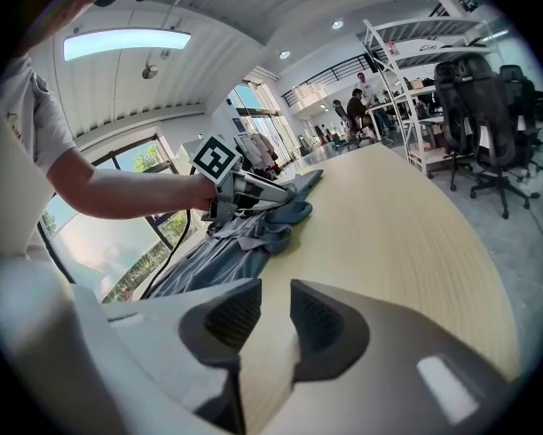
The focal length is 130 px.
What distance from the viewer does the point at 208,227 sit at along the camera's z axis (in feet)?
1.622

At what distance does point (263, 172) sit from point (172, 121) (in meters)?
2.359

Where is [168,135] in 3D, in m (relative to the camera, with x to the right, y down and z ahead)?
(-1.932, -1.510, 1.888)

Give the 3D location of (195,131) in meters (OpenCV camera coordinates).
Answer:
(-1.612, -1.796, 2.317)

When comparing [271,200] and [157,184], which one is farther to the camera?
[271,200]

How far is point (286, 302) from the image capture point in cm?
14.4

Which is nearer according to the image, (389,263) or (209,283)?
(389,263)

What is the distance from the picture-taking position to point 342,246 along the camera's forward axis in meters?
0.171

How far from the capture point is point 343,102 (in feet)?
15.624

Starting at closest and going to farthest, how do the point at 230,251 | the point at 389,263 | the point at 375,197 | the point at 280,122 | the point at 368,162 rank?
the point at 389,263 < the point at 375,197 < the point at 230,251 < the point at 368,162 < the point at 280,122

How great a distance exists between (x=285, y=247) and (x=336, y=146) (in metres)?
4.671

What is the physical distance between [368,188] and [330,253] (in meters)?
0.185

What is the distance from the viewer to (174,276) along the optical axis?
32.3 cm

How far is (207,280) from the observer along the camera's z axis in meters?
0.230

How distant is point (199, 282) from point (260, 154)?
3.363 m

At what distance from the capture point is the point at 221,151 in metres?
0.191

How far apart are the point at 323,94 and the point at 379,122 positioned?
4098 mm

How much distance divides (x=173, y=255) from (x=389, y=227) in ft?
2.770

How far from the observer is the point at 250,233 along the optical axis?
28.2cm

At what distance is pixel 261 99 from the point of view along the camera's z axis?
489.9cm

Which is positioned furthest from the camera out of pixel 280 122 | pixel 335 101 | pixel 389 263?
pixel 280 122

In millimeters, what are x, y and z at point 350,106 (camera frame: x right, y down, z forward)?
(1684, -2398, 2104)

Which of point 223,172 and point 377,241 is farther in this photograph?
point 223,172
